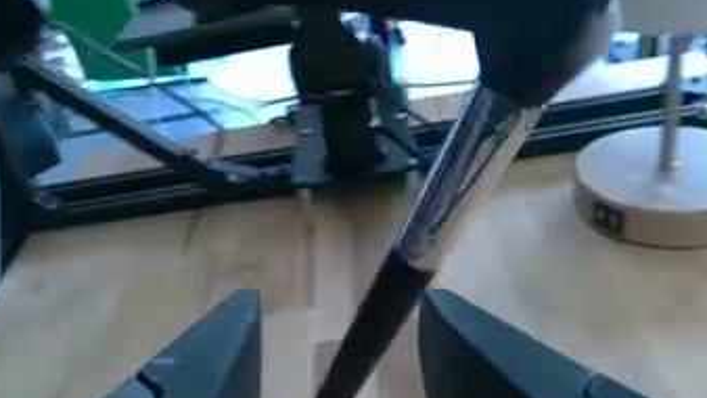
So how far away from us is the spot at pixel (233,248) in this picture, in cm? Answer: Somewhere near 62.7 cm.
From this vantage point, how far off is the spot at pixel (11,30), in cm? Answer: The camera is 12.2 cm from the spot at pixel (11,30).
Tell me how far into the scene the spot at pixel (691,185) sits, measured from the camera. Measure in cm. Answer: That's 54.9 cm.
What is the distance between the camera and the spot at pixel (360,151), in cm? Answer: Maybe 67.6 cm.
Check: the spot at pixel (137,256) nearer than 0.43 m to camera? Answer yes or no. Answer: no
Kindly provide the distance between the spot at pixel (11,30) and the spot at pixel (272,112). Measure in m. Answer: Around 0.731 m, point to point.
